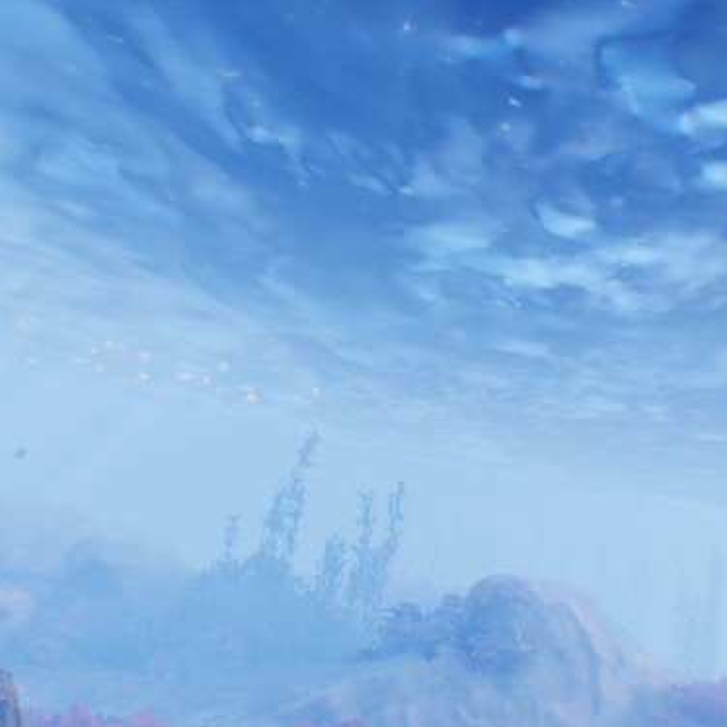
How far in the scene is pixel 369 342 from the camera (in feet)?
87.0

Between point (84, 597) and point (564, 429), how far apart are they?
24.3m

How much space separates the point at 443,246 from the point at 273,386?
26848 mm

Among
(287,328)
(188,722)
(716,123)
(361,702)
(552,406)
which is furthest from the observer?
(552,406)

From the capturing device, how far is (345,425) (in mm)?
51234

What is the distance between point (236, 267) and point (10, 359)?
1751 inches

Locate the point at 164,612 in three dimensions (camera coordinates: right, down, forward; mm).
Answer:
(-7758, 9996, 25285)

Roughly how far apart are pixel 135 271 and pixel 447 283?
1281cm

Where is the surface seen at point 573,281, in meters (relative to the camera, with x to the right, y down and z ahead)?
(5.71, -2.17, 16.37)

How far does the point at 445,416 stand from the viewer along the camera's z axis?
124 feet

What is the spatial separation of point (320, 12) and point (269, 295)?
14.3 meters

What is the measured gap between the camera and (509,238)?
15112mm

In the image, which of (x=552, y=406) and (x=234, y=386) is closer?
(x=552, y=406)

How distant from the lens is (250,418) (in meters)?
60.2

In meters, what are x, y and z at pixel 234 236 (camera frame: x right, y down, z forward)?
(-3.68, -3.68, 19.36)

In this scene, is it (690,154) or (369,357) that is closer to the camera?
(690,154)

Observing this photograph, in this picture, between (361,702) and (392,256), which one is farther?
(392,256)

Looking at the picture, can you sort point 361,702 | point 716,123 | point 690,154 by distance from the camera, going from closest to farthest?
point 716,123, point 690,154, point 361,702

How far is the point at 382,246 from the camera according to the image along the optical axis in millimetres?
17372

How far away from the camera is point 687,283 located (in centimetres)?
1486

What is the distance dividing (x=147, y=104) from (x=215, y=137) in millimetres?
1407

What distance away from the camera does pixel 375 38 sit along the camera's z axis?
10.2 meters

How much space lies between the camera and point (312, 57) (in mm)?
11081
